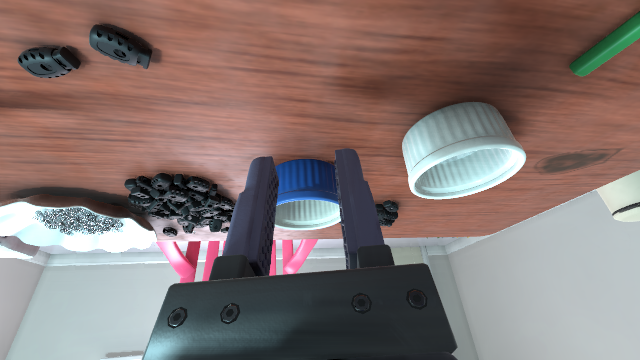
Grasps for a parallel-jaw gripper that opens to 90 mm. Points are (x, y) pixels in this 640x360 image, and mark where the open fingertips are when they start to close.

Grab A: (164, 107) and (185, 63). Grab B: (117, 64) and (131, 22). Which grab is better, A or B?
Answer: B

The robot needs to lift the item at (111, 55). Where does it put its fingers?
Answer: [[123, 67], [126, 14]]

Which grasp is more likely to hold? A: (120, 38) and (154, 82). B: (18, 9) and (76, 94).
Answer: B

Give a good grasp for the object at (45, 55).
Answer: [[19, 27], [81, 84]]

